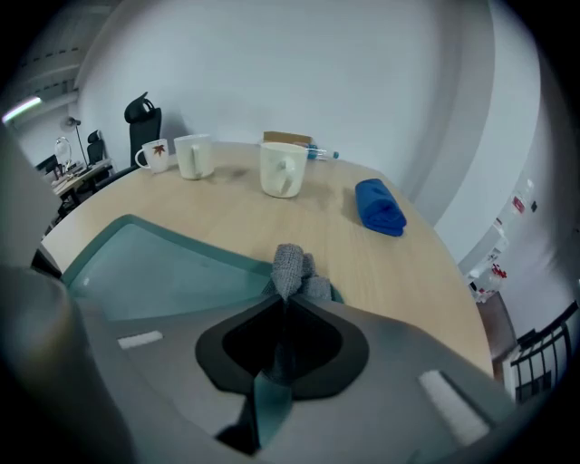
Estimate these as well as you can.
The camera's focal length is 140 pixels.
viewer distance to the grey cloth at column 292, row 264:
11.4 cm
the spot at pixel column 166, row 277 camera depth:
10.8 cm
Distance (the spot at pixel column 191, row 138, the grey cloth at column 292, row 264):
31.5 cm
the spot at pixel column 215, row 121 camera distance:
64.1 cm
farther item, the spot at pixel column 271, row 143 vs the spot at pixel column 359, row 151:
The spot at pixel column 359, row 151
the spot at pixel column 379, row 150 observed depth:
58.6 cm
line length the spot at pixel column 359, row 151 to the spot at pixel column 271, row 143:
61.4 cm
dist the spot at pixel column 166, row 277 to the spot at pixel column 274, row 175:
20.9 cm
